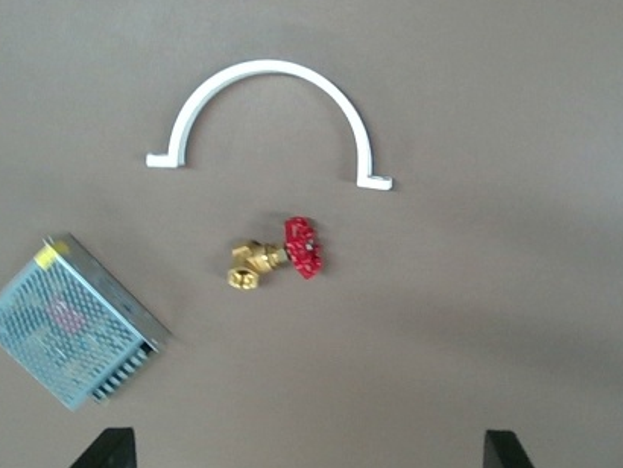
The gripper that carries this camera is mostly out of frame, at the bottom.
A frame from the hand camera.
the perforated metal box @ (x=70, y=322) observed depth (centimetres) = 49.9
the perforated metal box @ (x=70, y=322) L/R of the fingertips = left
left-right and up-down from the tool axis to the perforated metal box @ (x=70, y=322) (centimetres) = left: 22.5; down: 3.9
